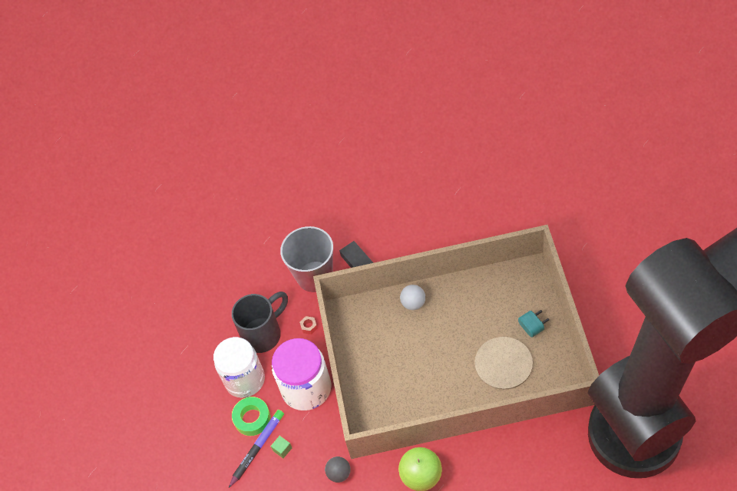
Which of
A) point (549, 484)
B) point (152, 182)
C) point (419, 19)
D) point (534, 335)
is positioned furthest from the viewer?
point (419, 19)

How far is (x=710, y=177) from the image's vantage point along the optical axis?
1.962 metres

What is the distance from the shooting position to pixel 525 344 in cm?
182.3

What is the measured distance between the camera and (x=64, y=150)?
7.069 feet

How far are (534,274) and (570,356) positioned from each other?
0.538ft

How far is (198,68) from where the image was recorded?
2232 millimetres

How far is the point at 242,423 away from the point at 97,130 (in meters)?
0.718

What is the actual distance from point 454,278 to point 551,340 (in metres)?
0.199

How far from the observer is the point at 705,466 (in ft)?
5.529

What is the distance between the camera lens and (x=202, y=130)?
214.4cm

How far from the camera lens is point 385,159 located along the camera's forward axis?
206.0 cm

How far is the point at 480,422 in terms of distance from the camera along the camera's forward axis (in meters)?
1.729

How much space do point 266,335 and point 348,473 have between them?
272 millimetres

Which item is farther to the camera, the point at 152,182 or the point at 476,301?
the point at 152,182

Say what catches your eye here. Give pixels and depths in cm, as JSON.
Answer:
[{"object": "cube", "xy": [281, 446], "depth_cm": 175.2}, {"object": "ball", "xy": [412, 297], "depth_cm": 184.7}]

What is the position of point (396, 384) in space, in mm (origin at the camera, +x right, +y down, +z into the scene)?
(46, 226, 1809)

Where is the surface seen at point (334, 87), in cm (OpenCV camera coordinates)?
(-6.6, -30.8, 216.8)
